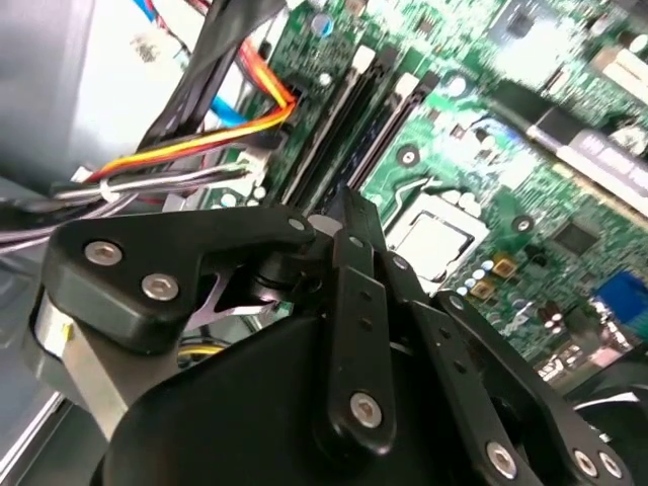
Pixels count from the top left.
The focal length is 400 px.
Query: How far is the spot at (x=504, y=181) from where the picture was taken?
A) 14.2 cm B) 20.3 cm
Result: B)
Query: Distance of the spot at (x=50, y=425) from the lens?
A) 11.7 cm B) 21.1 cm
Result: B)
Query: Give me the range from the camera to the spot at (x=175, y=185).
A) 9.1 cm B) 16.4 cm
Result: B)
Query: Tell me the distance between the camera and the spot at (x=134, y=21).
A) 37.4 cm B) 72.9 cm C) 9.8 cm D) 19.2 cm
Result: D)
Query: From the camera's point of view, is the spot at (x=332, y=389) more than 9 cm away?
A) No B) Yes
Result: A)
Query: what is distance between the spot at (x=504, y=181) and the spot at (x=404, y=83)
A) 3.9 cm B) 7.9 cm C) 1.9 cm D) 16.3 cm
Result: B)
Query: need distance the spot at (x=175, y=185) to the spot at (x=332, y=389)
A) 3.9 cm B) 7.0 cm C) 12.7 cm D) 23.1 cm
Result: C)
